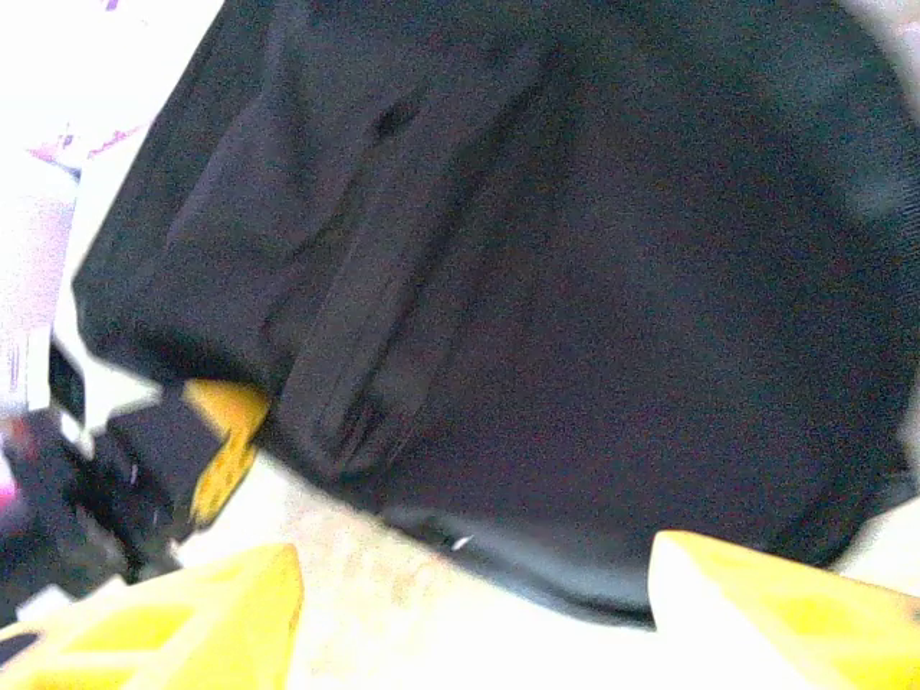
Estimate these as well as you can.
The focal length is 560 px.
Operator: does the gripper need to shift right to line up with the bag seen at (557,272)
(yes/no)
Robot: yes
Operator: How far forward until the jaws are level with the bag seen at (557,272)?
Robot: Close to 172 millimeters.
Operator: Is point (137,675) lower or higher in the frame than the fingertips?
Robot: In the frame, point (137,675) appears lower than the fingertips.
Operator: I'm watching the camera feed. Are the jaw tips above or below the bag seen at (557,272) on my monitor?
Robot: The jaw tips appear below the bag seen at (557,272) in the shot.
